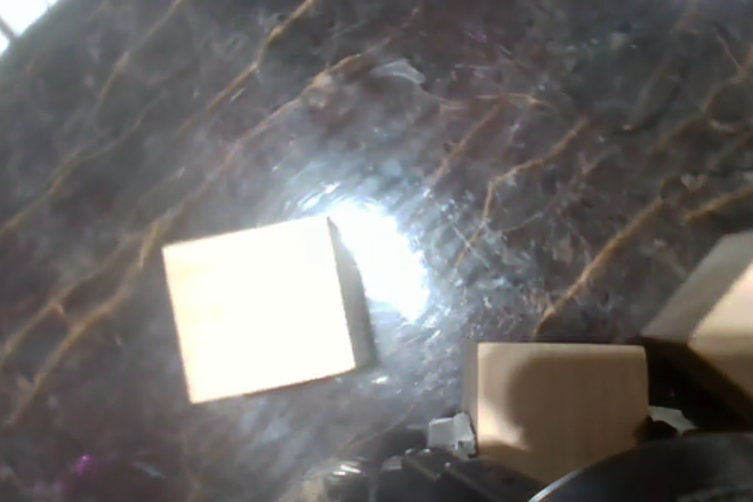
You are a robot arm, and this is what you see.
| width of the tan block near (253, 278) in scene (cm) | 5.0 |
